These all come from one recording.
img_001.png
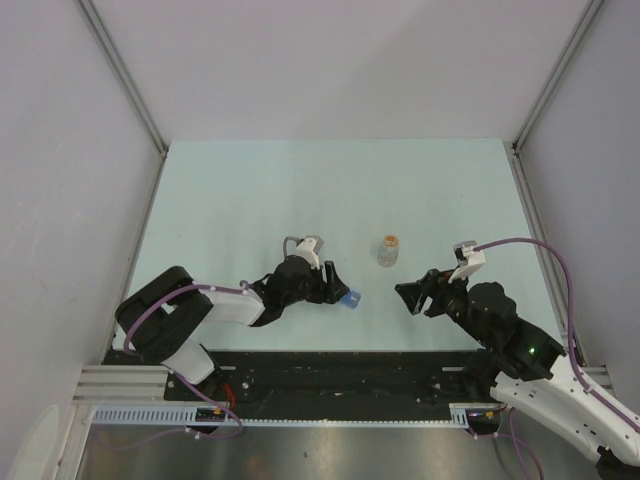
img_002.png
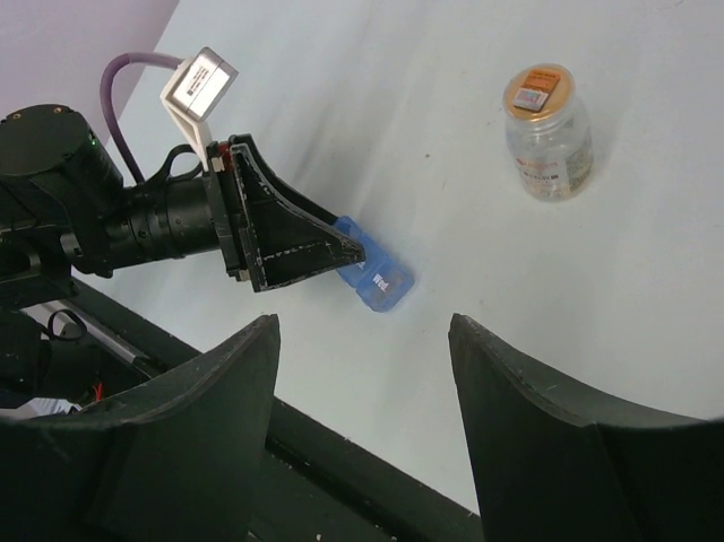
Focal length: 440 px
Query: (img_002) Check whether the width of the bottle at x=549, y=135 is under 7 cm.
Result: yes
